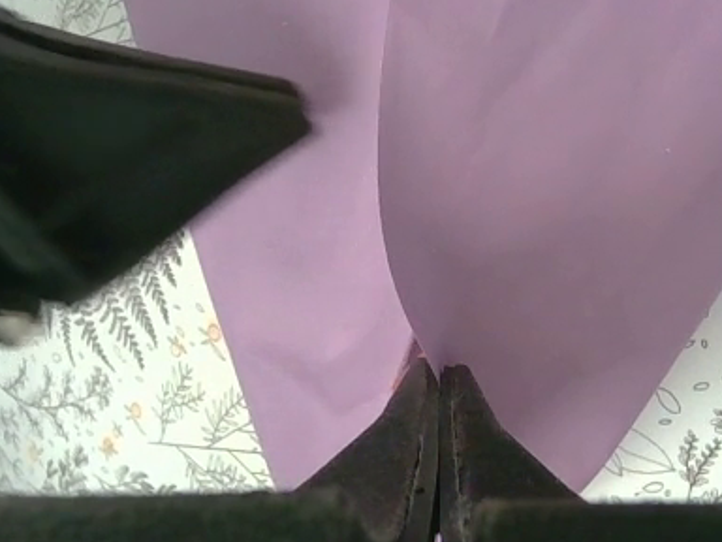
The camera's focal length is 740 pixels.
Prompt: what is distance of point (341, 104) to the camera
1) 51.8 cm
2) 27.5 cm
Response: 2)

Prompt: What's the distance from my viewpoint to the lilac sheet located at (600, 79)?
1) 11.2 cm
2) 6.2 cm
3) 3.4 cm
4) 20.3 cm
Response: 4)

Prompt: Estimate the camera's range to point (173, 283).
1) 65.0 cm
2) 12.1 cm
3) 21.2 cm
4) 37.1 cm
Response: 4)

